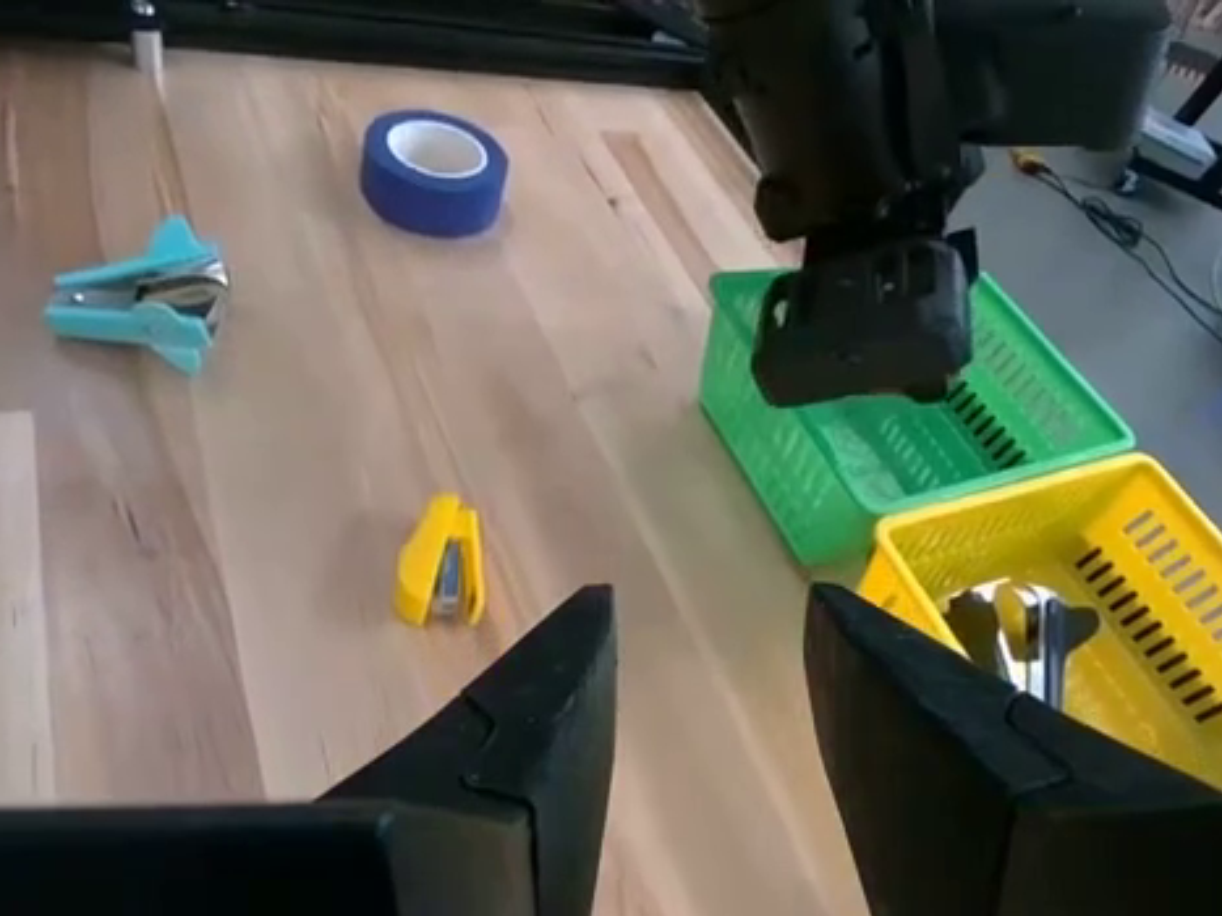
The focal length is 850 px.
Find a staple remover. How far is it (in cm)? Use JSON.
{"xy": [150, 299], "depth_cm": 28.0}
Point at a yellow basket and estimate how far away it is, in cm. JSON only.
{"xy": [1204, 679], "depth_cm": 31.7}
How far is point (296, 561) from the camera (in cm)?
25.5
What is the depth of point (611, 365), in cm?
35.5
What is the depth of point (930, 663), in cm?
8.0
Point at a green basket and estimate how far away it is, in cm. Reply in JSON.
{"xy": [1000, 430], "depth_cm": 38.1}
